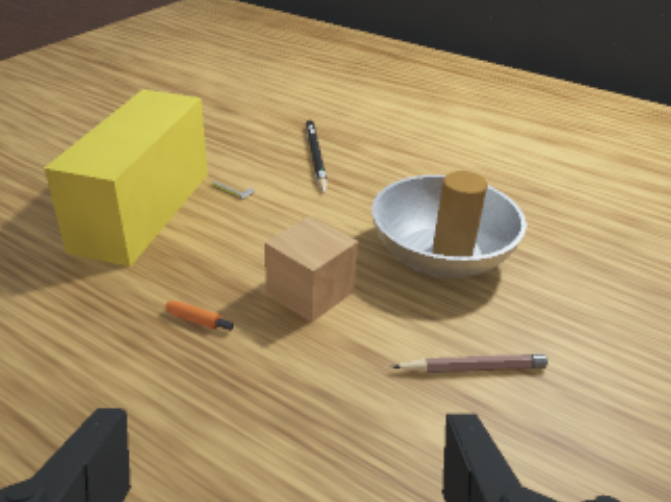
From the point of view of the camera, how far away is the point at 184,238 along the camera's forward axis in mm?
493

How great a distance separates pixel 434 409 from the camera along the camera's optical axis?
373mm

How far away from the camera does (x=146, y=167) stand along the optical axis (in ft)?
1.512

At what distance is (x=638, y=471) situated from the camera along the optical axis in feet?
1.137

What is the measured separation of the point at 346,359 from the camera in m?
0.401

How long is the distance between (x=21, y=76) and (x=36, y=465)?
53.2 centimetres

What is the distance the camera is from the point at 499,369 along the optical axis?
398mm

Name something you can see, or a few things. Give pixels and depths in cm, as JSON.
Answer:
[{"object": "hex key", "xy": [232, 192], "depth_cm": 54.1}, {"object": "pen", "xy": [315, 155], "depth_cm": 58.7}, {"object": "bowl", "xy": [417, 217], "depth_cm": 51.0}, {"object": "cylinder", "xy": [459, 213], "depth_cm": 44.8}, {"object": "plug", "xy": [199, 315], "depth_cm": 41.4}, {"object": "pencil", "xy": [476, 363], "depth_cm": 39.3}]

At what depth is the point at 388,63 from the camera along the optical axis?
78.9 cm

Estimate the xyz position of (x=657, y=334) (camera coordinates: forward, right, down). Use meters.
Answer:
(0.431, 0.206, 0.053)

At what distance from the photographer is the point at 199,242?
0.490m

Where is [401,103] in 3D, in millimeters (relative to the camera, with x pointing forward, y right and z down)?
(700, 68, -155)
